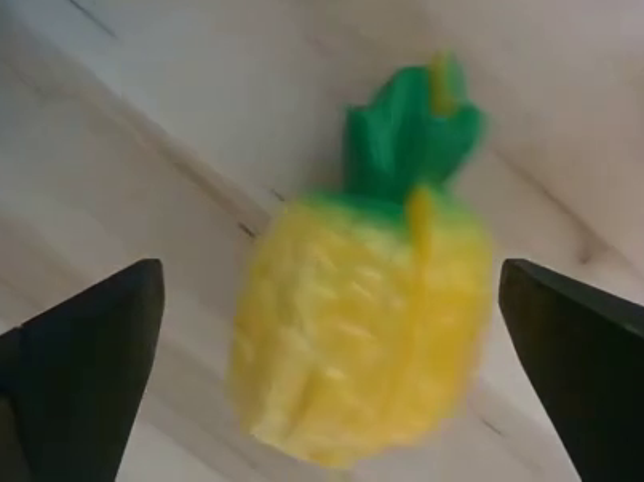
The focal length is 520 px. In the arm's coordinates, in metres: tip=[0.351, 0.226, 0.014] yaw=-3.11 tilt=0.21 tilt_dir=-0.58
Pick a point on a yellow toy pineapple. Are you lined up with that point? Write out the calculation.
Yellow toy pineapple: pixel (366, 305)
Spot straight below the gripper: (348, 282)
Gap right in the image ≈ 0.004 m
Gap up in the image ≈ 0.004 m
Image right, in the arm's axes = (cos(yaw), sin(yaw)) = (cos(-3.11), sin(-3.11)) = (-1.000, -0.032)
Image up, in the arm's axes = (-sin(yaw), cos(yaw)) = (0.032, -1.000)
Move = gap right × image right + gap up × image up = 0.004 × (-1.000, -0.032) + 0.004 × (0.032, -1.000) = (-0.004, -0.004) m
Goal = tip + move = (0.351, 0.226) + (-0.004, -0.004) = (0.347, 0.222) m
Distance to move = √((-0.004)² + (-0.004)²) = 0.006 m
Lined up (within 0.02 m)? 0.006 < 0.02, so yes
